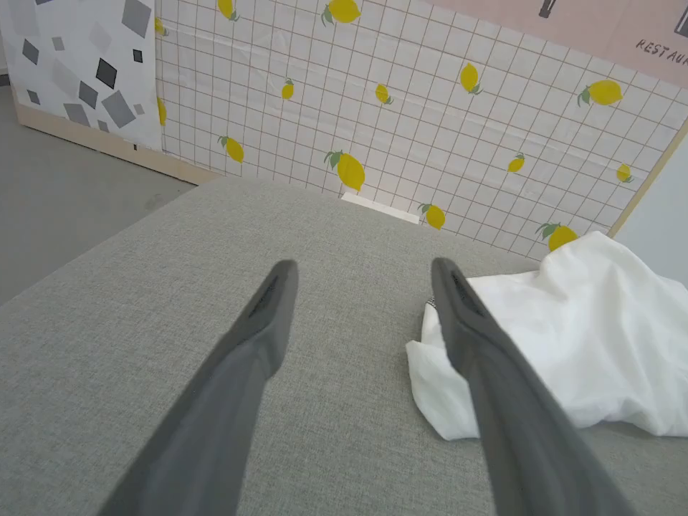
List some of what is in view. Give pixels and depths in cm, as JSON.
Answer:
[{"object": "lemon-patterned grid panel", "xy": [431, 108], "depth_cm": 82.0}, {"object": "garment", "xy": [596, 343], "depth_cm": 26.6}]

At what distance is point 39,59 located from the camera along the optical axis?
99.6 cm

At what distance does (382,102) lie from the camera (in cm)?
84.0

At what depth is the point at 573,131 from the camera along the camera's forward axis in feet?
2.523

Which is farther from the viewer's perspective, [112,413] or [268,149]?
[268,149]

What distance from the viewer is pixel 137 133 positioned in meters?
1.055

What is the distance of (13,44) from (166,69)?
1.731 ft

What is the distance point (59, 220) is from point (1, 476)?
93.3 centimetres

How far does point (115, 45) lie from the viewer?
3.002 feet

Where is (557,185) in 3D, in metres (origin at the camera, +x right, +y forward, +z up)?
(0.522, 0.837, 0.179)

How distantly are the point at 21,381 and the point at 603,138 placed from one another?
1.013 m

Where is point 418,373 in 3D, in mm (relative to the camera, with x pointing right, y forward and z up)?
(48, 227, -74)

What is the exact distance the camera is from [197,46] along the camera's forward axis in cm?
87.2

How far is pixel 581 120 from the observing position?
753 mm

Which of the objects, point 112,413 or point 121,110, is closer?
point 112,413

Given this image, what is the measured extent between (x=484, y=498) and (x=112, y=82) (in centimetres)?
125.5

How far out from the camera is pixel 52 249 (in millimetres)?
797

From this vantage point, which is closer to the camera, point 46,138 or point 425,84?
point 425,84
